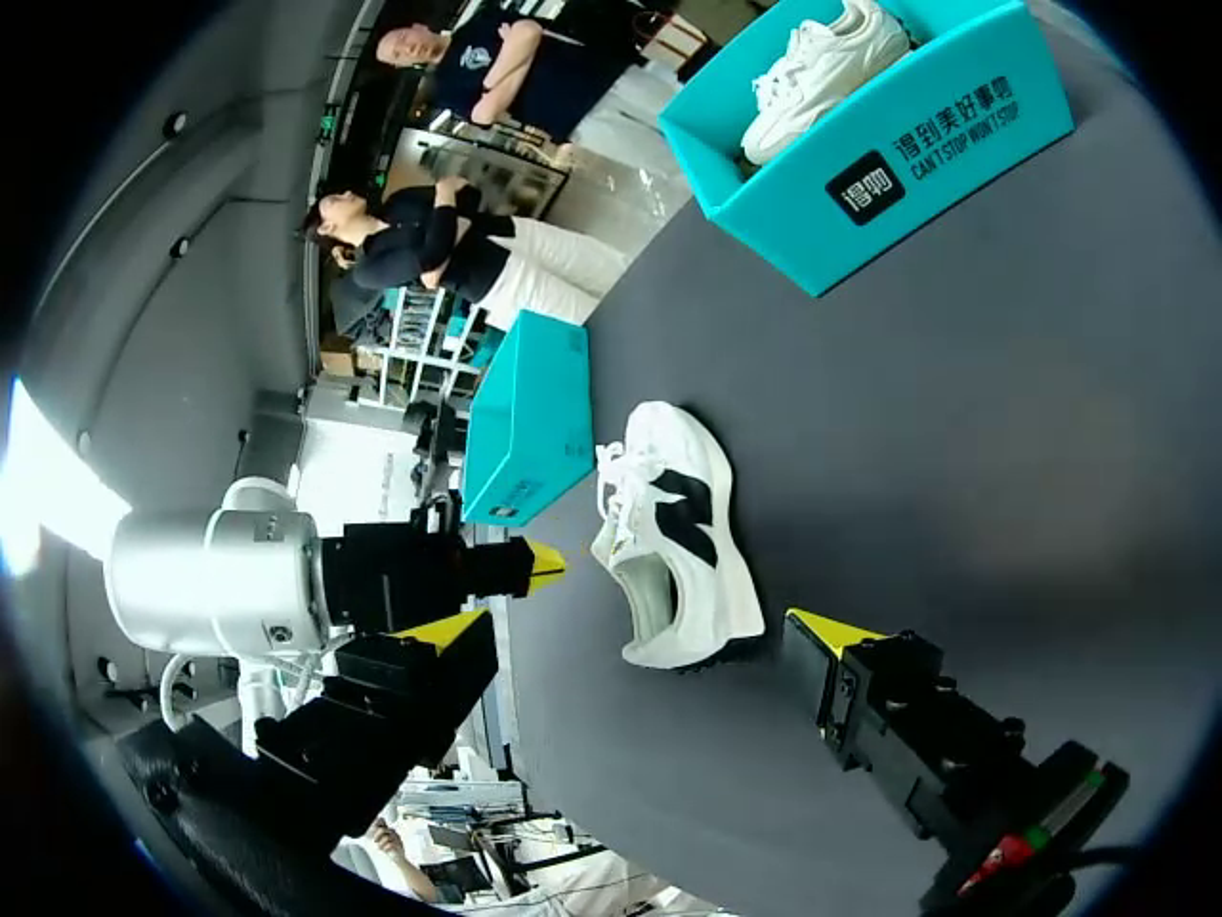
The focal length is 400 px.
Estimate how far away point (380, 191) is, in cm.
308.6
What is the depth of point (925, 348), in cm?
24.0
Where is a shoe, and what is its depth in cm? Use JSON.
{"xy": [663, 533], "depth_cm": 33.9}
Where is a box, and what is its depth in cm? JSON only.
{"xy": [531, 419], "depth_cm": 59.7}
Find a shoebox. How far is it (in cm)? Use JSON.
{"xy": [888, 172], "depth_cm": 19.3}
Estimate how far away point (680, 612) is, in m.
0.31
